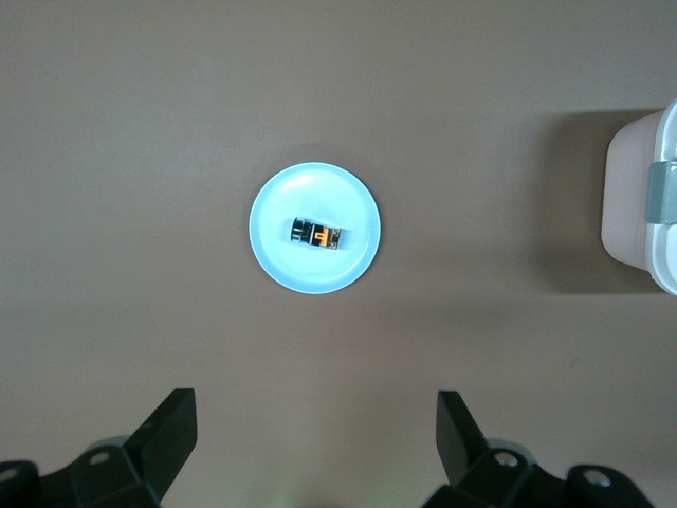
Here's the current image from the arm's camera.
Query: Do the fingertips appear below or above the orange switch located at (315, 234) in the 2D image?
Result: below
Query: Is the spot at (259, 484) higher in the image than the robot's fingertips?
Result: no
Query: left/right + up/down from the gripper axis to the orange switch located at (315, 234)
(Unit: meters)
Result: left: 0.026 m, up: 0.060 m
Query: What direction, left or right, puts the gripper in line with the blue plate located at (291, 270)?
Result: left
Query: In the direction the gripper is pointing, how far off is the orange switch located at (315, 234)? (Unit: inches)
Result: 15.9 in
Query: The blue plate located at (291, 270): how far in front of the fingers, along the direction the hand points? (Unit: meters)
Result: 0.443 m
